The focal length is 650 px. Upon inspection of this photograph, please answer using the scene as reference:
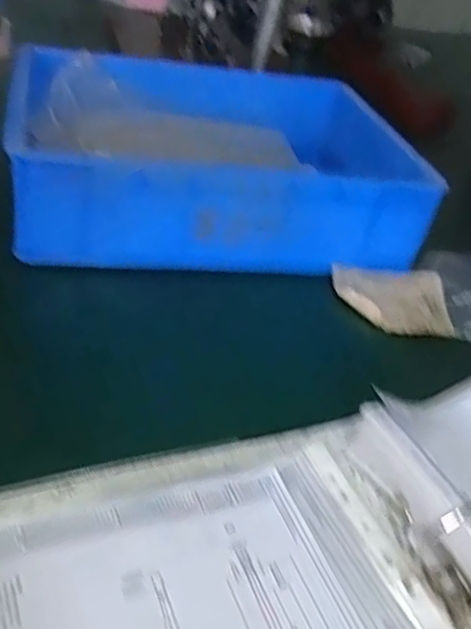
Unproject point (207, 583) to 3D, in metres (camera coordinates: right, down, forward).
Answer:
(-0.016, 0.149, 0.361)

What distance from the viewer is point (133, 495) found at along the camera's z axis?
398 mm

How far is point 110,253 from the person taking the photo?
0.592m

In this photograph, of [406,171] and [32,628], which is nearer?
[32,628]

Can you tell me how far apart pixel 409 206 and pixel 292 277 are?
0.133 meters

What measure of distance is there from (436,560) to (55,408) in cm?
36.0

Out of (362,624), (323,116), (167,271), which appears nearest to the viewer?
(362,624)

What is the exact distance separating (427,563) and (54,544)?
223 millimetres

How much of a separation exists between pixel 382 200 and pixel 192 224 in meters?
0.186

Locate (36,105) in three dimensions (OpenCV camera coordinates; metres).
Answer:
(-0.214, -0.225, 0.706)

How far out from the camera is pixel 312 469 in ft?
1.437

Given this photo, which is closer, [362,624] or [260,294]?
[362,624]

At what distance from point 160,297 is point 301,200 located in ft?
0.532

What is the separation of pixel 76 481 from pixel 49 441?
0.205 metres

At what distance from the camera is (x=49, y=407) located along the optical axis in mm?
603

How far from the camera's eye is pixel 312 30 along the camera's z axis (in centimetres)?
130.5

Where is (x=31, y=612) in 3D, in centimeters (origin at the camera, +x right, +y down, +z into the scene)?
(-10.3, 15.0, 32.8)

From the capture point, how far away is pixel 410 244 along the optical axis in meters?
0.659

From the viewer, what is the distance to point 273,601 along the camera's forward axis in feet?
1.181

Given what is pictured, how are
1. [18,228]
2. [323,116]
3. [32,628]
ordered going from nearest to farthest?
[32,628], [18,228], [323,116]

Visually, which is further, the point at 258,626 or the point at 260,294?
the point at 260,294

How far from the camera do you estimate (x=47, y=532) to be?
0.367 metres

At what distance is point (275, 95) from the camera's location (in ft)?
2.523
